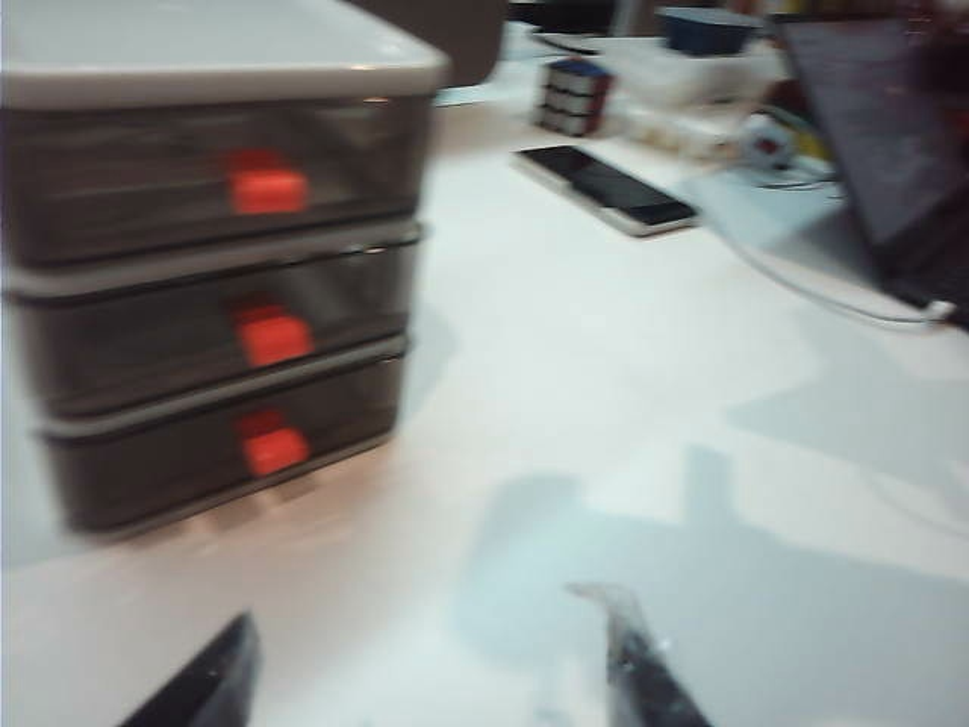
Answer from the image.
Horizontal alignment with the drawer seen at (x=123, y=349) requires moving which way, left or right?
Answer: left
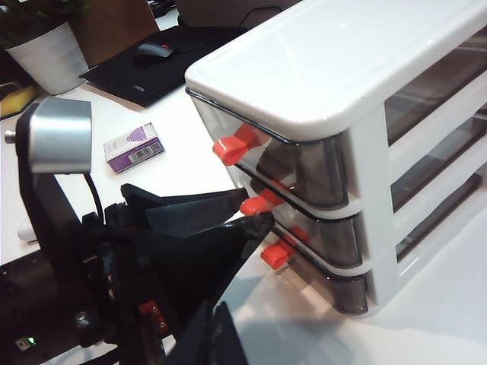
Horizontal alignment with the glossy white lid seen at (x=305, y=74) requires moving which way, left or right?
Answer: right
